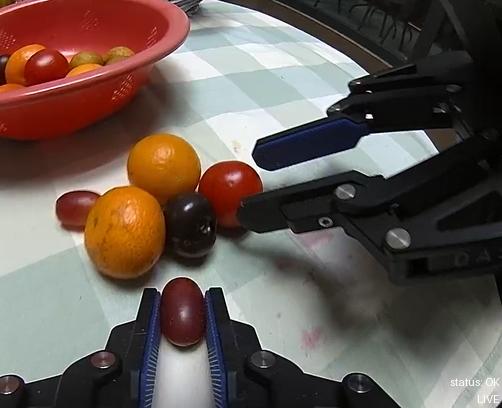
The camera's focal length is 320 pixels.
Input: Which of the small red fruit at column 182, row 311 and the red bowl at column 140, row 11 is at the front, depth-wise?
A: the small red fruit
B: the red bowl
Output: A
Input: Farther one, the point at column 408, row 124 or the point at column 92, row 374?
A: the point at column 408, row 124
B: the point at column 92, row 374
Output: A
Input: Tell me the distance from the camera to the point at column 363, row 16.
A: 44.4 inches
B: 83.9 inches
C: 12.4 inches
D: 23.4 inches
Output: B
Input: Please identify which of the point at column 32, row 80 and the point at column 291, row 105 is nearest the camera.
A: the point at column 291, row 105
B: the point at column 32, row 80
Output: B
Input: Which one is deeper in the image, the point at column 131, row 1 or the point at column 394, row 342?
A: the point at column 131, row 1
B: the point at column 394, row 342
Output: A
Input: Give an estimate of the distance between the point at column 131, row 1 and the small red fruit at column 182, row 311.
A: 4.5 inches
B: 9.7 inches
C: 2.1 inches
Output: B
